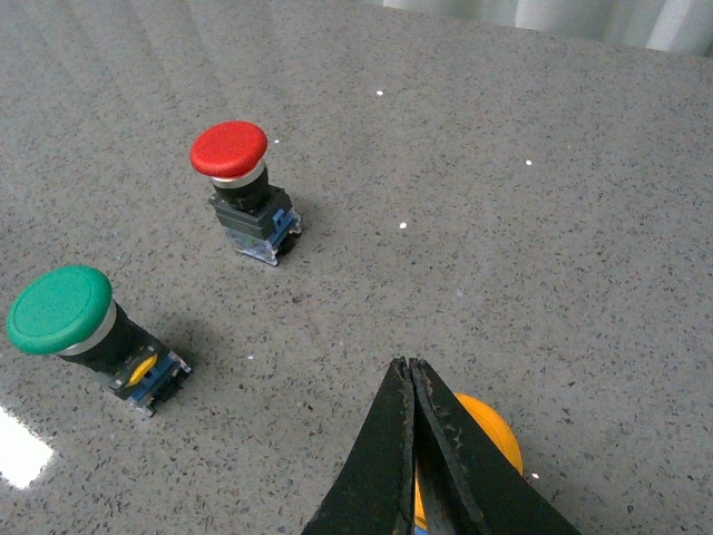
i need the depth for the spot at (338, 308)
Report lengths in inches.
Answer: Around 9.6 in.
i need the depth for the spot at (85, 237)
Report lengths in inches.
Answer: Around 11.7 in.
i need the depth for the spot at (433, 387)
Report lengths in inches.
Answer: Around 3.4 in.
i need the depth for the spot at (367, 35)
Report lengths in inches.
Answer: Around 16.2 in.
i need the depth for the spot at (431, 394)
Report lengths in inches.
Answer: Around 3.3 in.
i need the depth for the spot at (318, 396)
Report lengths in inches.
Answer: Around 8.5 in.
